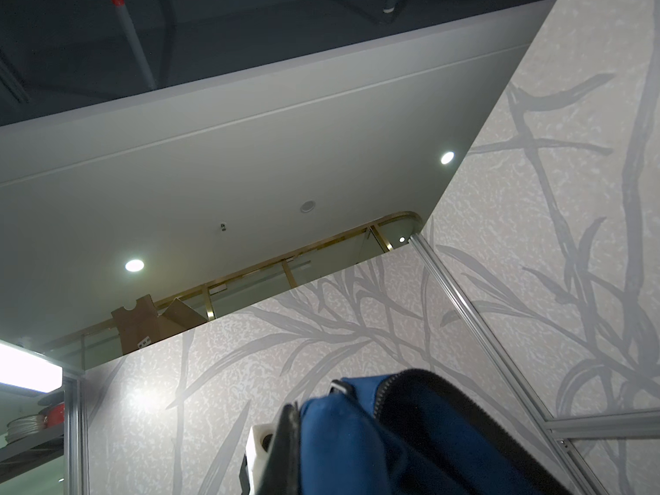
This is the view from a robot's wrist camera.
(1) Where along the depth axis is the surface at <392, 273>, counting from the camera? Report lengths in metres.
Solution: 0.930
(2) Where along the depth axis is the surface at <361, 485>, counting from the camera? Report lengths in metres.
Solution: 0.067
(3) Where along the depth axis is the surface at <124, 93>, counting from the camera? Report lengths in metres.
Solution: 1.365
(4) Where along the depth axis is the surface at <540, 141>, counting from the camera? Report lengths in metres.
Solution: 0.583
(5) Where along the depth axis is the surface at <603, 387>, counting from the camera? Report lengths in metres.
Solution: 0.626
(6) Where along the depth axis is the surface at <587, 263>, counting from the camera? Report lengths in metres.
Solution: 0.585
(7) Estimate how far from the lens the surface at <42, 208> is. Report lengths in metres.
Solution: 1.398
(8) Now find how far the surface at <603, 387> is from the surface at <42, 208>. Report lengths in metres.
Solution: 2.233
